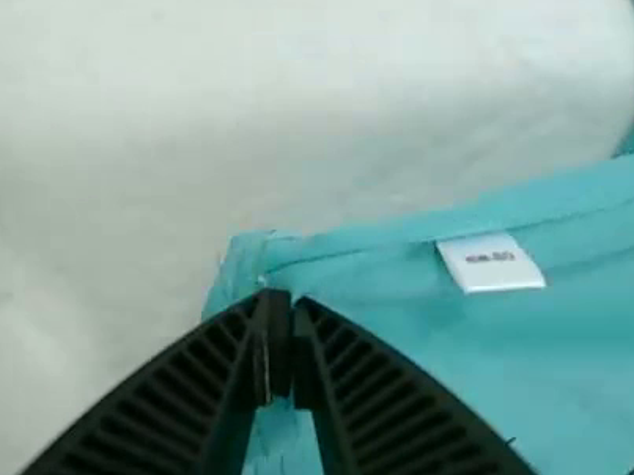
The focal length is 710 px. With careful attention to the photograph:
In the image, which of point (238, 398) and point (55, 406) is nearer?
point (238, 398)

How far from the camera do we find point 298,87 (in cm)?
20.4

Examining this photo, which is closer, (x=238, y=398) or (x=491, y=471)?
(x=491, y=471)

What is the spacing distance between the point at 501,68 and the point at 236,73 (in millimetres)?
75

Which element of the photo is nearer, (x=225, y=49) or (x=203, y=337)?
(x=203, y=337)

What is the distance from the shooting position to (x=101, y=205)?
22.2 cm

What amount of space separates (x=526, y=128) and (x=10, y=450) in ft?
0.676

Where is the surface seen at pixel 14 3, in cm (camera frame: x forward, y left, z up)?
(20.2, 8.6, 6.7)

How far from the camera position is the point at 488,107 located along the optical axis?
0.202m

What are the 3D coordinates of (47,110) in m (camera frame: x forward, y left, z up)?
(0.213, 0.080, 0.038)

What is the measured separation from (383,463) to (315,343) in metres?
0.029

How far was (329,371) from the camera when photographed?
0.352ft

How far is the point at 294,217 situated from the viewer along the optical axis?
0.716ft

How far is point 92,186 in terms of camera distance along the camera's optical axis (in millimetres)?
220

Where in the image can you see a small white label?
(491, 263)

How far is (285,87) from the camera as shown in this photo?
0.671ft

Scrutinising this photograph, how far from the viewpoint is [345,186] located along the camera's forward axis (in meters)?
0.214

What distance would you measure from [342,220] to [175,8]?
0.257 feet
